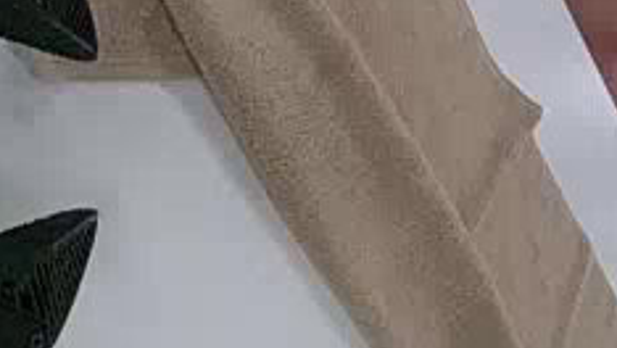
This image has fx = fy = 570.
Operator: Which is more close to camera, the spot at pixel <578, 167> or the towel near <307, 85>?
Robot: The closer one is the towel near <307, 85>.
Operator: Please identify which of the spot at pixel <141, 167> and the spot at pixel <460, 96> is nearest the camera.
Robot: It looks like the spot at pixel <141, 167> is nearer.
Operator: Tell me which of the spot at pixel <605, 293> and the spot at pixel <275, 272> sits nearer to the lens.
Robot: the spot at pixel <275, 272>
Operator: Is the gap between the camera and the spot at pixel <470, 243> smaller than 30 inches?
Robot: Yes
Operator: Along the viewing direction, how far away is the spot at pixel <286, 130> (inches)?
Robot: Approximately 11.8 inches.
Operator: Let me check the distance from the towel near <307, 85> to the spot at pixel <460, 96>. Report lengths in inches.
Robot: roughly 6.4 inches
